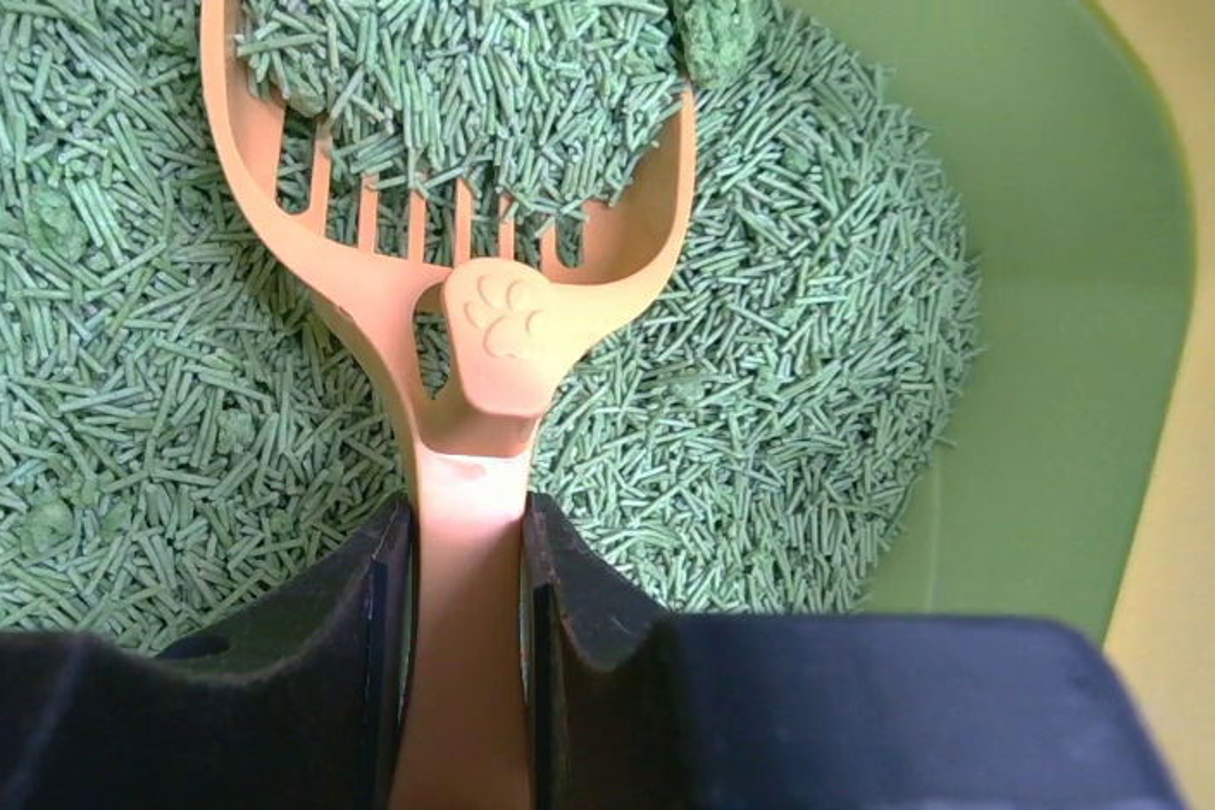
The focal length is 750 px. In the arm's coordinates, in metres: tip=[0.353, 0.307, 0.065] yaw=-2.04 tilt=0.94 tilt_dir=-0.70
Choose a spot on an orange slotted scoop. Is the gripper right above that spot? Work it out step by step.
Orange slotted scoop: at (528, 317)
Where the gripper would land: (467, 509)
Error right in the picture ≈ 0.003 m
Error up in the picture ≈ 0.033 m
Picture right, in the arm's axes = (cos(yaw), sin(yaw)) = (cos(-2.04), sin(-2.04)) = (-0.452, -0.892)
Picture up, in the arm's axes = (-sin(yaw), cos(yaw)) = (0.892, -0.452)
Move = error right * picture right + error up * picture up = 0.003 * (-0.452, -0.892) + 0.033 * (0.892, -0.452) = (0.028, -0.018) m
New position = tip + move = (0.353, 0.307) + (0.028, -0.018) = (0.381, 0.289) m
Length of the move = sqrt(0.028^2 + (-0.018)^2) = 0.033 m
Lined up (within 0.02 m)? 0.033 >= 0.02, so no
